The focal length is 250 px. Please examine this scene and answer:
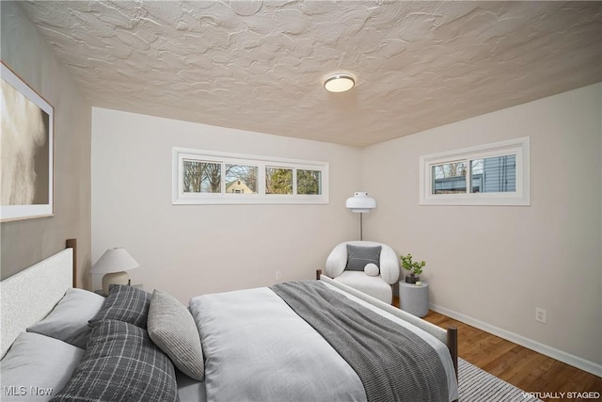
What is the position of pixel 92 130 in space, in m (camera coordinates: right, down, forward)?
(-2.23, -0.75, 2.72)

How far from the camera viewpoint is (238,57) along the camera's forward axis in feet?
5.80

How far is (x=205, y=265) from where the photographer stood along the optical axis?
328 cm

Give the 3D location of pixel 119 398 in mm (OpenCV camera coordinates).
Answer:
(-629, 686, 883)

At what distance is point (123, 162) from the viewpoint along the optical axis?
9.38 feet

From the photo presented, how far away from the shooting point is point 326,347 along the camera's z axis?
1447 mm

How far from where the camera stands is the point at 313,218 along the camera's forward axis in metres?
4.13

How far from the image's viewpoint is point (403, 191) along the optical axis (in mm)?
3877

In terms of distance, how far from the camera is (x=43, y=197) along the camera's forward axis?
1543mm

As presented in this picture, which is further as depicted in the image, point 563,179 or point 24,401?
point 563,179

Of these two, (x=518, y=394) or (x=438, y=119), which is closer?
(x=518, y=394)

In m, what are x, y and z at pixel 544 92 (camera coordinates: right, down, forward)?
(2.25, -1.00, 2.35)

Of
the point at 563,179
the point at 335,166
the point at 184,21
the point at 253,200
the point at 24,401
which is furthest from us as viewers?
the point at 335,166

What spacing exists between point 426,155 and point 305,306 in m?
2.74

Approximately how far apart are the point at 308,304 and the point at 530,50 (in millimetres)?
2357

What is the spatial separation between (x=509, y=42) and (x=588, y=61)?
802 millimetres

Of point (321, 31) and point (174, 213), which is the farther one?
point (174, 213)

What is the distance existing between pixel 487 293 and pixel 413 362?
2203mm

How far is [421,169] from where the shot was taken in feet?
11.8

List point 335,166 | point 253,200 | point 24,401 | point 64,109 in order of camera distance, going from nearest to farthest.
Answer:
point 24,401
point 64,109
point 253,200
point 335,166

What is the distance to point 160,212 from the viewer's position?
305cm

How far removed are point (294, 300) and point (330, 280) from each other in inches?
26.2

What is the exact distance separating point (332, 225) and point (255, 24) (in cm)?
328
